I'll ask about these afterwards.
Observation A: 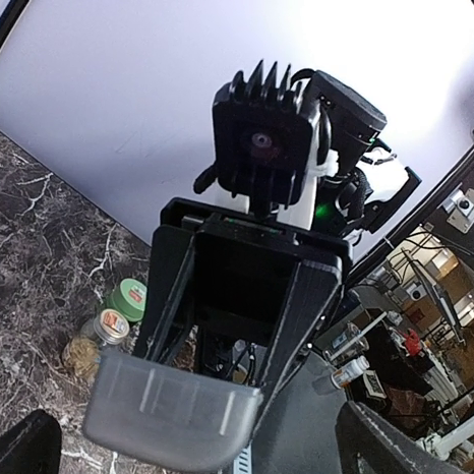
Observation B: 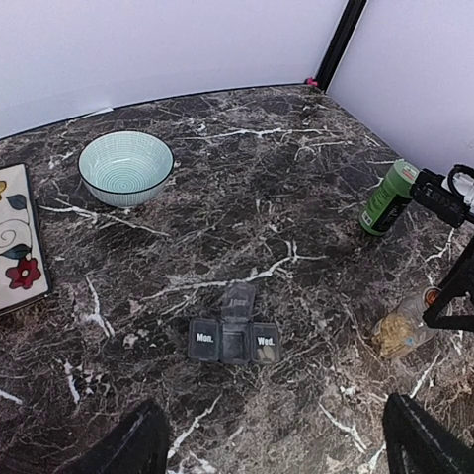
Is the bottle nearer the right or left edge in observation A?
Left

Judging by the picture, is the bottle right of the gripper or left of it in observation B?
Right

